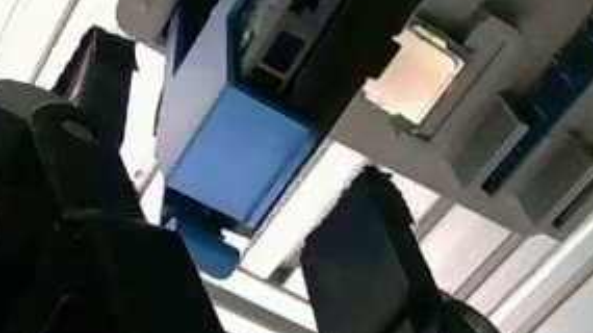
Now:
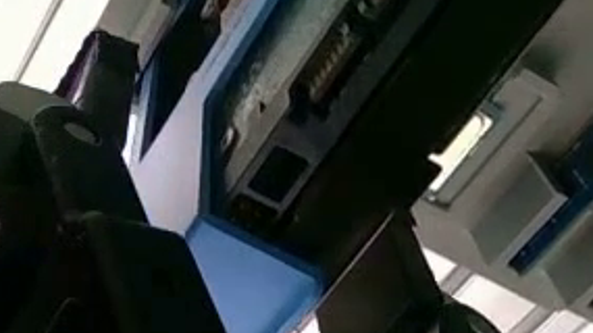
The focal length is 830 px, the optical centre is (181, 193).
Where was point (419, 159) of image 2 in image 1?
[383, 37]
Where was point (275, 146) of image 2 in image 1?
[281, 31]
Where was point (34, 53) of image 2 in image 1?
[68, 18]
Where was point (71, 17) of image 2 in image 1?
out of view
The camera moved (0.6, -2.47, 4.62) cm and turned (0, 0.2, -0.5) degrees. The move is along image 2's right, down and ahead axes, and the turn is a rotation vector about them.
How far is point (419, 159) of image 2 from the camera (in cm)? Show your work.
In image 1: (383, 37)
Lens distortion: small
Corrected for the turn = (383, 37) rotated by (0, -0.2, 0.5) degrees = (381, 39)
Disparity in y = 39 - 159 = -120 px
Pixels from centre = 39 - 193 = -154 px
Depth = (focal length * move down - pixels from centre * move ahead) / disparity = (830 * (-2.47) - (-154) * 4.62) / (-120) = (-2050.1 - (-711.48)) / (-120) = -1338.62 / (-120) = 11.2 cm
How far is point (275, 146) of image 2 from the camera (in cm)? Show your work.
In image 1: (281, 31)
Lens distortion: small
Corrected for the turn = (281, 31) rotated by (0, -0.2, 0.5) degrees = (279, 32)
Disparity in y = 32 - 146 = -114 px
Pixels from centre = 32 - 193 = -161 px
Depth = (focal length * move down - pixels from centre * move ahead) / disparity = (830 * (-2.47) - (-161) * 4.62) / (-114) = (-2050.1 - (-743.82)) / (-114) = -1306.28 / (-114) = 11.5 cm
